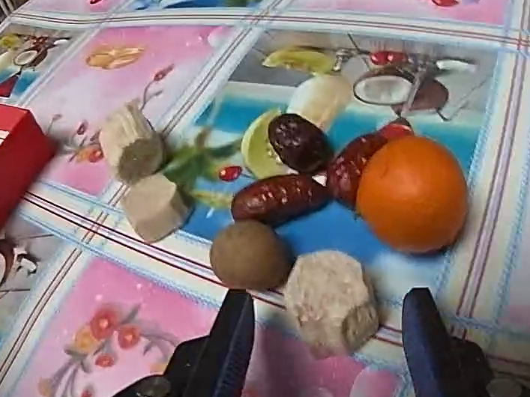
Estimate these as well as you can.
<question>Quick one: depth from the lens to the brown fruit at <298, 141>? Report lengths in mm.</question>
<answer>161 mm</answer>
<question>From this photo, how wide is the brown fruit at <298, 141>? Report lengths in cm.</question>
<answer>1.8 cm</answer>
